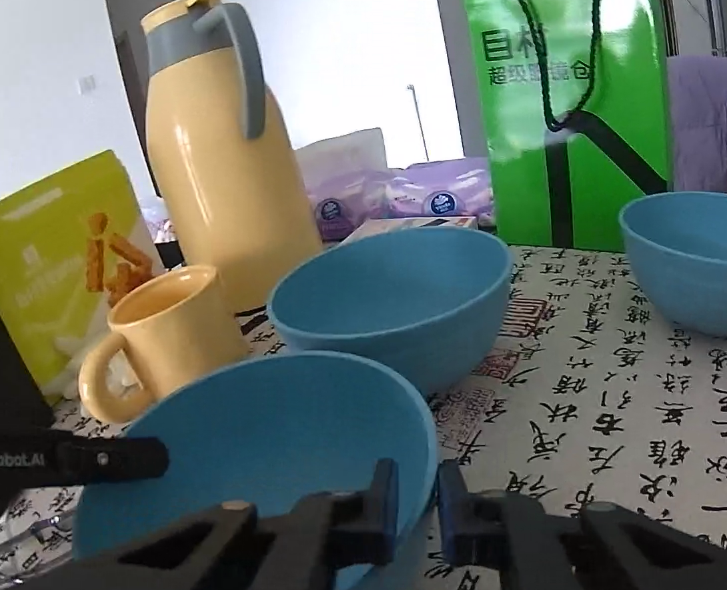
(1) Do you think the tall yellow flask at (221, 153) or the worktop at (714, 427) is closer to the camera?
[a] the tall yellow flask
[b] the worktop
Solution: b
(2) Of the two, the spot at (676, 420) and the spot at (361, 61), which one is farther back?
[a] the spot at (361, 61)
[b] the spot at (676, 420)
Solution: a
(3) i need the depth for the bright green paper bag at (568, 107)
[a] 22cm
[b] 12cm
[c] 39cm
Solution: c
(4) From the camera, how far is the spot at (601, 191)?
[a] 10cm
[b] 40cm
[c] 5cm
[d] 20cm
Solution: b
